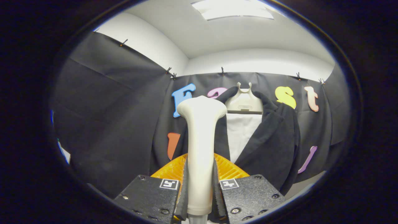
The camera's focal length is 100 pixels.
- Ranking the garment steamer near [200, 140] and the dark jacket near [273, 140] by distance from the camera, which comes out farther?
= dark jacket
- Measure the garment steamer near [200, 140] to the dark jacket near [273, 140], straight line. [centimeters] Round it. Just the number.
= 24
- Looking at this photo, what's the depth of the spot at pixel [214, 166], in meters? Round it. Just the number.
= 0.10
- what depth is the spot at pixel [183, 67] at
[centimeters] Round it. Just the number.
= 191
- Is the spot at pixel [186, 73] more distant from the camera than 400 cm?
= no
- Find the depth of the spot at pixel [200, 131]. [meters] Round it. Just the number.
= 0.13
